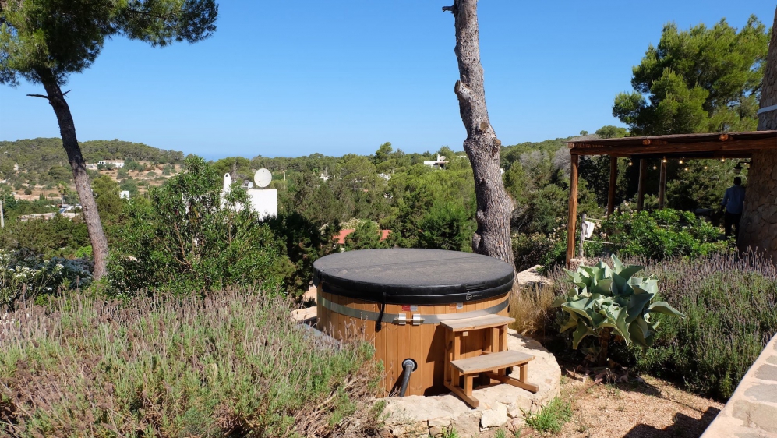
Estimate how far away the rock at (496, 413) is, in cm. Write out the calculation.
Opposite edges: (480, 418), (508, 418)
Actual size ≈ 20.3 cm
Size in pixels = 508 − 480 = 28 px
Focal length ≈ 480 px
Distance from the camera = focal length × actual size / size in pixels = 480 × 20.3 / 28 = 348.0 cm
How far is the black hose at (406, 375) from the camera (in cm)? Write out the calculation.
Opposite edges: (408, 358), (403, 396)
Actual size ≈ 30.3 cm
Size in pixels = √((408 − 403)² + (396 − 358)²) = 38 px
Distance from the camera = focal length × actual size / size in pixels = 480 × 30.3 / 38 = 382.7 cm
